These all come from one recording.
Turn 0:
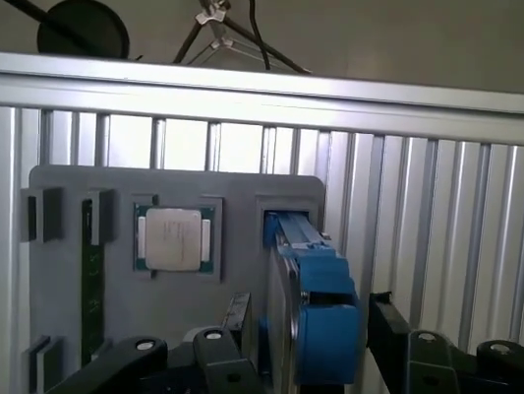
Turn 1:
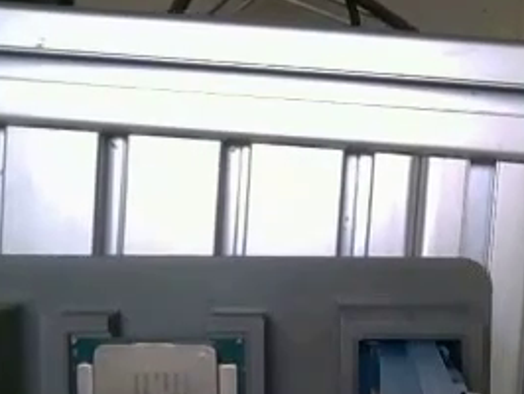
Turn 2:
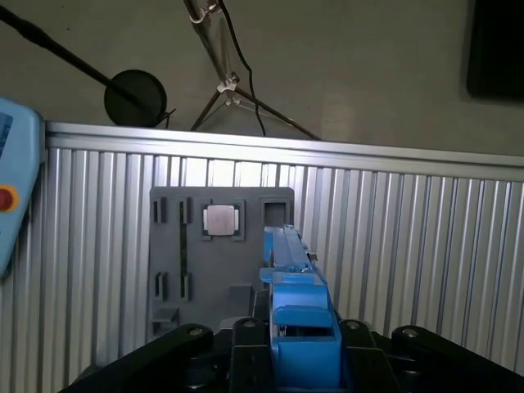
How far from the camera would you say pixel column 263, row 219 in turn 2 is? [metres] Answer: 0.452 m
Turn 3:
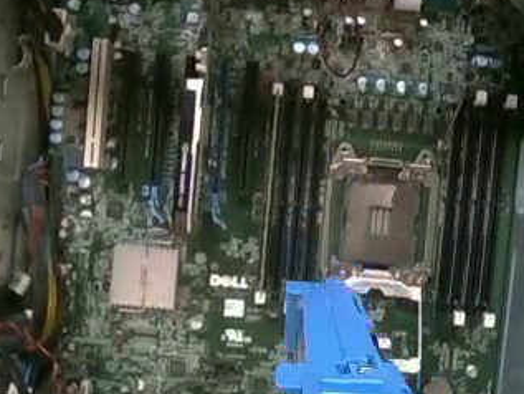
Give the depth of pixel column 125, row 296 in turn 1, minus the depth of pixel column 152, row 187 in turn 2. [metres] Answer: -0.226 m
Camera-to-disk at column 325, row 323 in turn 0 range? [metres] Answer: 0.128 m
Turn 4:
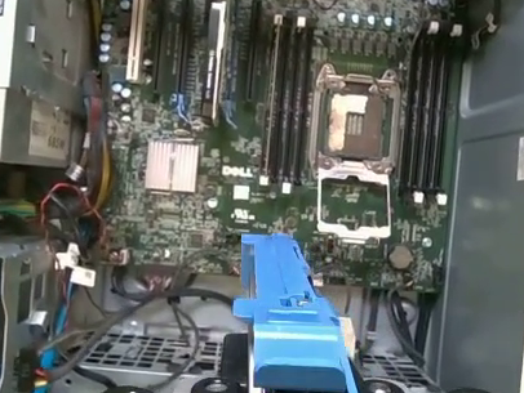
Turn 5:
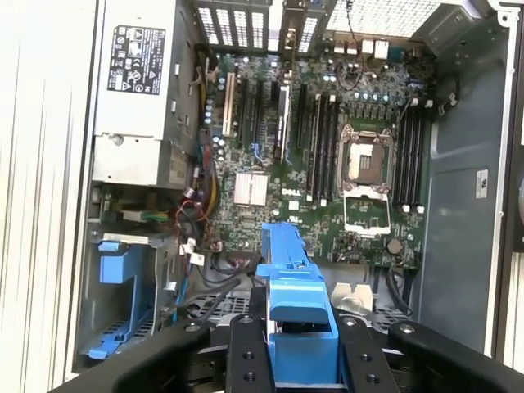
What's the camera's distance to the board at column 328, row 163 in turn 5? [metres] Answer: 0.458 m
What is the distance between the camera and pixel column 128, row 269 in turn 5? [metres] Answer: 0.331 m
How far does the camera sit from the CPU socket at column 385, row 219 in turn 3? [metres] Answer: 0.450 m
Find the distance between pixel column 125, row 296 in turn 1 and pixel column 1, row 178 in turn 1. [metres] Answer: 0.063 m
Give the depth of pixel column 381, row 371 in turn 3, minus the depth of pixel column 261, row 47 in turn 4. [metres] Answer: -0.313 m
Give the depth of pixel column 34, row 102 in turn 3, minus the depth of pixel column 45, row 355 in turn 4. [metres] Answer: 0.082 m
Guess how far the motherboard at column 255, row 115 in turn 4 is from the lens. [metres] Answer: 0.457 m
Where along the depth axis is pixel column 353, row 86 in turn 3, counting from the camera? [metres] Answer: 0.452 m
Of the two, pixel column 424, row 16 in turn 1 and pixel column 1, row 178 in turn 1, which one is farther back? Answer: pixel column 424, row 16 in turn 1
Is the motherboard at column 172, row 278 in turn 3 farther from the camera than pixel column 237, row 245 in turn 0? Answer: yes
